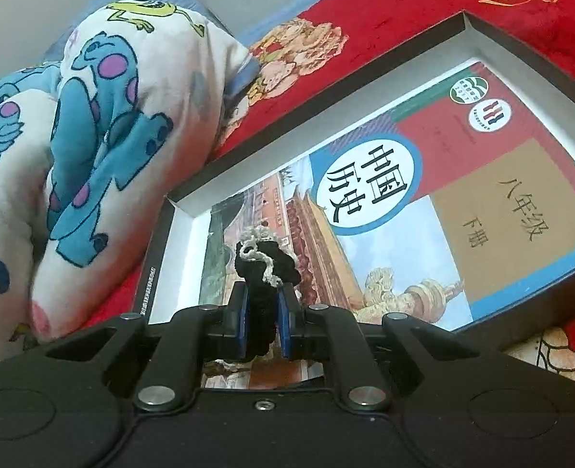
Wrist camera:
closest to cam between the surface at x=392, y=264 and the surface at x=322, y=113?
the surface at x=392, y=264
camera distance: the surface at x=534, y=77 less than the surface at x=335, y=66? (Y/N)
Y
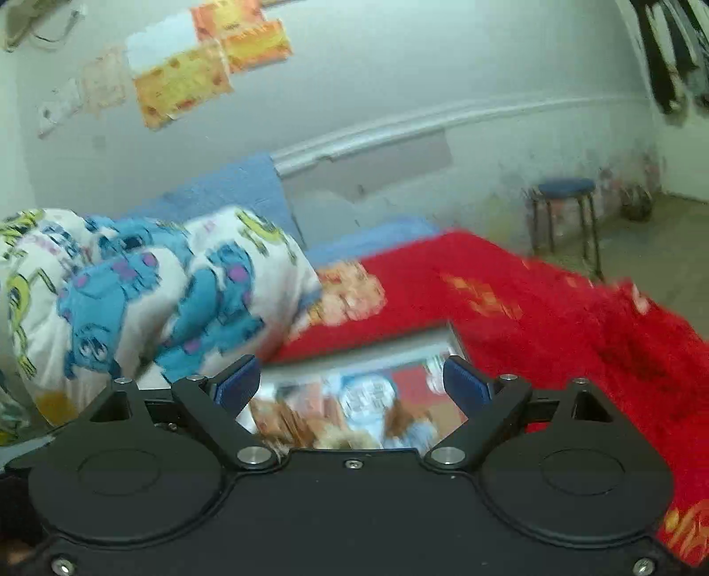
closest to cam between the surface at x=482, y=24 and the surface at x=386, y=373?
the surface at x=386, y=373
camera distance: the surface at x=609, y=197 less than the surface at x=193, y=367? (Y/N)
N
